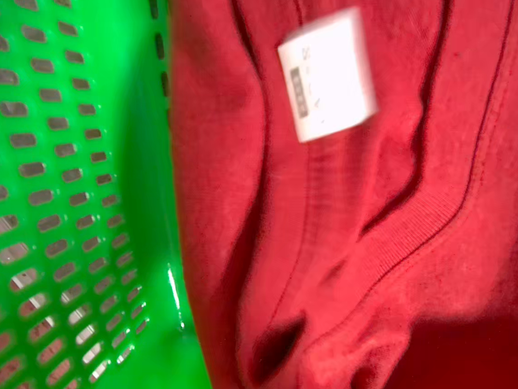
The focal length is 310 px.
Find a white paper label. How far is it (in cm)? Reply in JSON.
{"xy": [324, 60], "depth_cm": 7.8}
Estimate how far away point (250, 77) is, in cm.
8.0
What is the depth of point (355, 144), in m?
0.083
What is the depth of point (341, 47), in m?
0.076
